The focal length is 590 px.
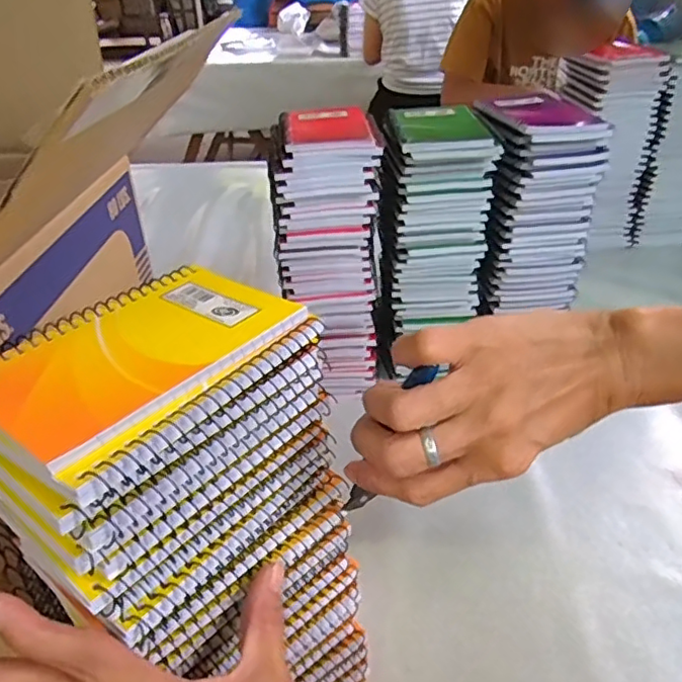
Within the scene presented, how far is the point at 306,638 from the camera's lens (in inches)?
13.06

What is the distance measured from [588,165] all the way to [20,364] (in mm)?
522

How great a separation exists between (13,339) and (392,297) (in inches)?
15.57

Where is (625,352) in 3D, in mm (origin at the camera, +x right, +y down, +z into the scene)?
(133, 5, 276)

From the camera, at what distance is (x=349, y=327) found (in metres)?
0.63

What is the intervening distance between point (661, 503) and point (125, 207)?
0.53m

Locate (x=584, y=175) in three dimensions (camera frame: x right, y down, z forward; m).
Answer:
(0.235, -0.160, 0.571)

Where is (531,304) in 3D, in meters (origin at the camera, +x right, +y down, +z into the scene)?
(0.210, -0.041, 0.651)

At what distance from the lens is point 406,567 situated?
0.48 m

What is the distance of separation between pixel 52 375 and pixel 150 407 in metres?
0.05

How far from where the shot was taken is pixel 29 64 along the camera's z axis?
449mm

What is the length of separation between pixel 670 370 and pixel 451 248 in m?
0.34

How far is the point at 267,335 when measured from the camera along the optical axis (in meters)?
0.26

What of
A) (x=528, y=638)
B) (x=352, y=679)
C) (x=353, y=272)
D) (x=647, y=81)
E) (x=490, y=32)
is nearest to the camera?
(x=352, y=679)

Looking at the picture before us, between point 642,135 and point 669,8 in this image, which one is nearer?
point 642,135

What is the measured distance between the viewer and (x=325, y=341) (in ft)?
2.09

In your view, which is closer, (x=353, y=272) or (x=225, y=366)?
(x=225, y=366)

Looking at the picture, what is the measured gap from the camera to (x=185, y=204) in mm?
1492

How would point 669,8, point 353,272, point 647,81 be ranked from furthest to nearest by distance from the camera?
point 669,8, point 647,81, point 353,272

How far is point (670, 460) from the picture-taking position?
574mm

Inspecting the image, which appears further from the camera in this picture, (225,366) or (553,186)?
(553,186)

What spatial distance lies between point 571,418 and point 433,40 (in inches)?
88.07

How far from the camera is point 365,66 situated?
2.49 meters
